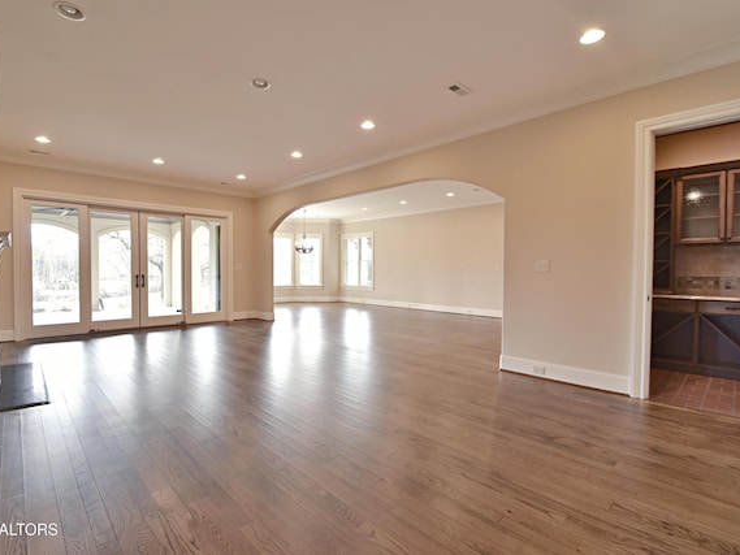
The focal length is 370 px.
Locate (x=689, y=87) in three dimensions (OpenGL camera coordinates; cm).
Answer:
(277, 165, -333)

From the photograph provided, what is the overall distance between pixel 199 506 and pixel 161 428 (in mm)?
1140

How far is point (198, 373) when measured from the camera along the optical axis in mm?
4181

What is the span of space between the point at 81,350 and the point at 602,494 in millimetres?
6351

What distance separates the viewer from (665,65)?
3349 millimetres

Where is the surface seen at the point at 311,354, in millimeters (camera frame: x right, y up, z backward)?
(-842, -1091, -5249)

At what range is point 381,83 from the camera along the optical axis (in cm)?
359

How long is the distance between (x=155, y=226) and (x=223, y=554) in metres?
7.32

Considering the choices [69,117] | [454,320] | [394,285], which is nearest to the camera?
[69,117]

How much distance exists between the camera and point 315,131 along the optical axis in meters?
4.85

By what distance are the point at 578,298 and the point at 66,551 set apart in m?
4.32

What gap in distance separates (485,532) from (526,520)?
240 millimetres

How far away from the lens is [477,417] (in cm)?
308

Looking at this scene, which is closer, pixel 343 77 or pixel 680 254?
pixel 343 77

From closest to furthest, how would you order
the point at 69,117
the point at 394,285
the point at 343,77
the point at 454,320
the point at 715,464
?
the point at 715,464 < the point at 343,77 < the point at 69,117 < the point at 454,320 < the point at 394,285

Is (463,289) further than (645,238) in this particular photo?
Yes

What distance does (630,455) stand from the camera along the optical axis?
2511 millimetres

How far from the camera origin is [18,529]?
164 cm

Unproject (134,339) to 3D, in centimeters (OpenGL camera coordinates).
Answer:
(-396, -105, -607)

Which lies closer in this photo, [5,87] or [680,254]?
[5,87]

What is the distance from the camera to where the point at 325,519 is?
5.87 ft

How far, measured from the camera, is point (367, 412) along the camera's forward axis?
10.3 ft

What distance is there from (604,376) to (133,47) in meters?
5.19
